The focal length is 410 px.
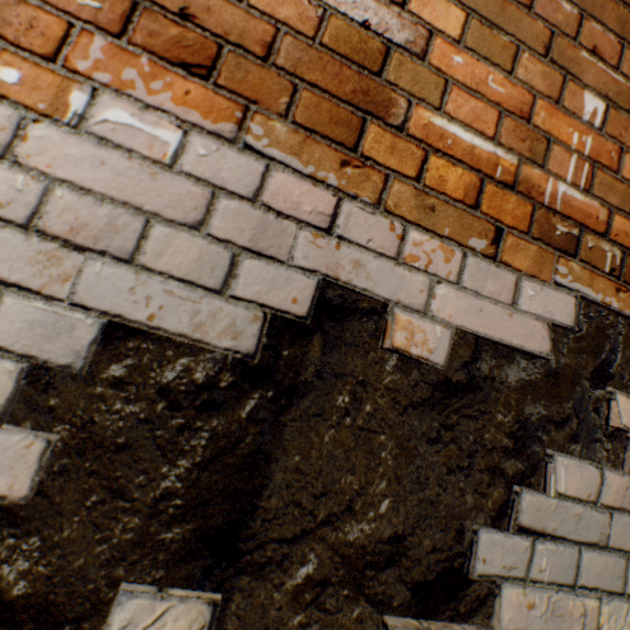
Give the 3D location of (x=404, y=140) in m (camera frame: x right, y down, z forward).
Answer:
(0.20, -0.39, 0.86)

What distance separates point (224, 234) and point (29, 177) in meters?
0.31

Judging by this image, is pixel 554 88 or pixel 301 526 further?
pixel 554 88

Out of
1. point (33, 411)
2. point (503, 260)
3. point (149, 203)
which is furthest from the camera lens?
point (503, 260)

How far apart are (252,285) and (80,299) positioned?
0.27 meters

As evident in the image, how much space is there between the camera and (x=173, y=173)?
2.40 feet

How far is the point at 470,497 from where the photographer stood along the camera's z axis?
2.81 ft

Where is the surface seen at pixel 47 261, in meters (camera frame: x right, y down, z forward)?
(-0.42, -0.09, 0.68)

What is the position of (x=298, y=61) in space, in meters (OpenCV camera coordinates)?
(-0.03, -0.52, 0.80)

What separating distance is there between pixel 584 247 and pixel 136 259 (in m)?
1.03

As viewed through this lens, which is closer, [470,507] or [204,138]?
[204,138]

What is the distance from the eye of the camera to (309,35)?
0.81m

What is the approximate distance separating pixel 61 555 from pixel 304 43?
0.99m

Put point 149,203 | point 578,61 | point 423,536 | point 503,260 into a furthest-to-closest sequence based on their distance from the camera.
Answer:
point 578,61 > point 503,260 > point 423,536 > point 149,203

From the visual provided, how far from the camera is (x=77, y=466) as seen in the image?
67 centimetres

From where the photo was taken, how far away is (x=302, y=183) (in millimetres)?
796

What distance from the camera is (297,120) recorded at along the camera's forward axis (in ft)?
2.61

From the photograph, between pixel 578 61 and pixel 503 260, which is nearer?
pixel 503 260

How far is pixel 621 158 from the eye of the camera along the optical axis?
3.38ft

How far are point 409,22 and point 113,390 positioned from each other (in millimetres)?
964

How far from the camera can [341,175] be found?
819 mm

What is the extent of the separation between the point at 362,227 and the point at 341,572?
652 millimetres

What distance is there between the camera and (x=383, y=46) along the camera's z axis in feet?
2.79
